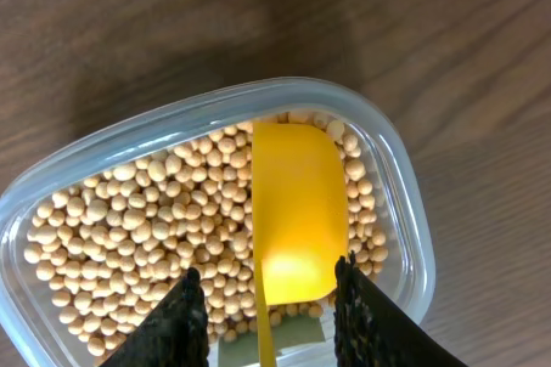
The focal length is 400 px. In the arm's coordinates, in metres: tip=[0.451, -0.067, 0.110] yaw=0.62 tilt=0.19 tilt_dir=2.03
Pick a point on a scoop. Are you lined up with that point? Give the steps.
Scoop: at (291, 164)
Spot straight below the gripper: (254, 211)
Error right in the picture ≈ 0.012 m
Error up in the picture ≈ 0.024 m
Picture right, in the arm's axes = (cos(yaw), sin(yaw)) = (cos(0.62), sin(0.62)) = (0.814, 0.581)
Picture up, in the arm's axes = (-sin(yaw), cos(yaw)) = (-0.581, 0.814)
Move = error right × picture right + error up × picture up = 0.012 × (0.814, 0.581) + 0.024 × (-0.581, 0.814) = (-0.004, 0.027) m
Goal = tip + move = (0.451, -0.067) + (-0.004, 0.027) = (0.447, -0.040) m
Length of the move = √((-0.004)² + 0.027²) = 0.027 m
Lined up (within 0.02 m)? 0.027 ≥ 0.02, so no
